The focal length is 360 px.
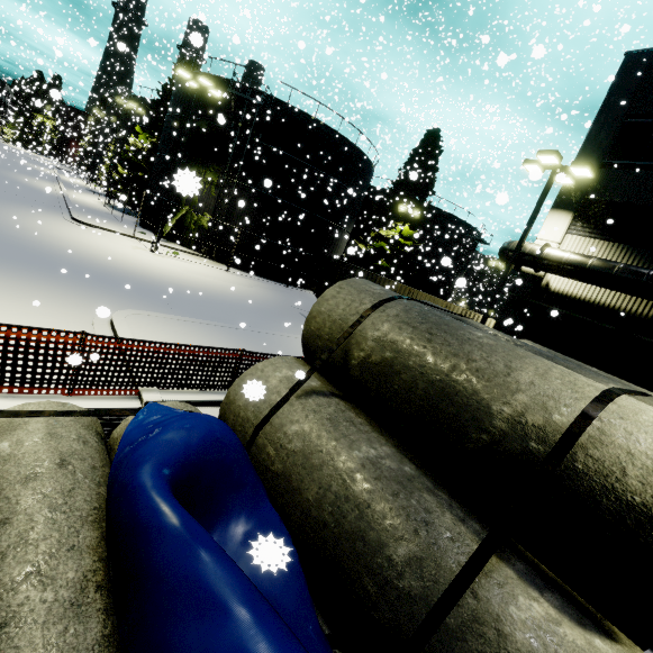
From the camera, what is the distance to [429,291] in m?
41.6

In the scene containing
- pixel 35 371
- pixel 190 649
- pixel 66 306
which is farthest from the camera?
pixel 66 306

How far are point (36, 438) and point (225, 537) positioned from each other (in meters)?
1.73

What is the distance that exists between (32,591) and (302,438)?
3.16 meters

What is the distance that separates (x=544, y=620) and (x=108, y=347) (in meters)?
7.04

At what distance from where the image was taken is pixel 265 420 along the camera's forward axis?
5.29 m

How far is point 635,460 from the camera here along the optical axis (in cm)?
304

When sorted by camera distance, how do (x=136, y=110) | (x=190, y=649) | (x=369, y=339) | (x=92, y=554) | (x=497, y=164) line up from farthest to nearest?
(x=136, y=110) → (x=497, y=164) → (x=369, y=339) → (x=92, y=554) → (x=190, y=649)

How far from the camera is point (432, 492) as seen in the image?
4.00 metres

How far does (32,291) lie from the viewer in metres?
10.5

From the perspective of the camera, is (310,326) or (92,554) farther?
(310,326)

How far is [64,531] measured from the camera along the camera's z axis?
2257mm

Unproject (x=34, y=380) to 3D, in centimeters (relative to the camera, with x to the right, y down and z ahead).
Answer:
(-482, 90, 608)

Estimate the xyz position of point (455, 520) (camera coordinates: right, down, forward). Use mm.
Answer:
(1347, 2019, 3670)

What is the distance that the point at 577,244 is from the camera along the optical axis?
14279 millimetres

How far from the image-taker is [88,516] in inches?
96.0

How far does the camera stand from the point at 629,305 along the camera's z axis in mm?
12724

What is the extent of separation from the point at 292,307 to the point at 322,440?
17946 millimetres

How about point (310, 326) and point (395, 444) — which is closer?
point (395, 444)

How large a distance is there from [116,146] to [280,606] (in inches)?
2149

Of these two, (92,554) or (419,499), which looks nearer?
(92,554)

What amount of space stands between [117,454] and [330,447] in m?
2.46

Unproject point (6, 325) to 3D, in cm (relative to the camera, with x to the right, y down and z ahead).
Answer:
(-488, -1, 564)
